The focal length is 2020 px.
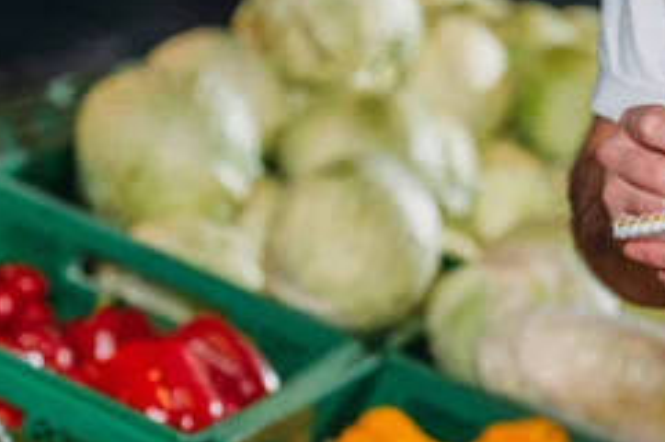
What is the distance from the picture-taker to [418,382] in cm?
306

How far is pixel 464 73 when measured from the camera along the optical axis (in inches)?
151

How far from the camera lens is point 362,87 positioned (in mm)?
3737

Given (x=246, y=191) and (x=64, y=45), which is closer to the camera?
(x=246, y=191)

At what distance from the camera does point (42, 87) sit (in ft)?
13.6

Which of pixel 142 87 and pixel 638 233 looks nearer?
pixel 638 233

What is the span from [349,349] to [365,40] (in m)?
0.83

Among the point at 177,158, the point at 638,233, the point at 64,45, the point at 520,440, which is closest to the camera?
the point at 638,233

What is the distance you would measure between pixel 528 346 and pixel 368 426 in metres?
0.36

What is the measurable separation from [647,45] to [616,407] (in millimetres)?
1200

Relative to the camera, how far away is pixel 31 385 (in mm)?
2641

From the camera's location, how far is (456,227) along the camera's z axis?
11.9 ft

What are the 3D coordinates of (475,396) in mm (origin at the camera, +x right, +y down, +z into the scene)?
(213, 260, 2997)

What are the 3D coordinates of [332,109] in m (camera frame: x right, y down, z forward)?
(0.00, -0.20, 3.62)

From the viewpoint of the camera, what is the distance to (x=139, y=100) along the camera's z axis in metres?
3.47

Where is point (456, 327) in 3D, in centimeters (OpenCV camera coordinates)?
(20, 17, 321)

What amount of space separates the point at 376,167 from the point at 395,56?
1.75 feet

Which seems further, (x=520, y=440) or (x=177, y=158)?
(x=177, y=158)

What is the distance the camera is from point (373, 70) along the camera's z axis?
12.3 ft

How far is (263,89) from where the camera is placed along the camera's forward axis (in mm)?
3678

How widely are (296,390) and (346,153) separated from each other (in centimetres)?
74

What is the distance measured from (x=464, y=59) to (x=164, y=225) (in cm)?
79

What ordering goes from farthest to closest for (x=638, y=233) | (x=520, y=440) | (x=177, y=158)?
(x=177, y=158) > (x=520, y=440) > (x=638, y=233)
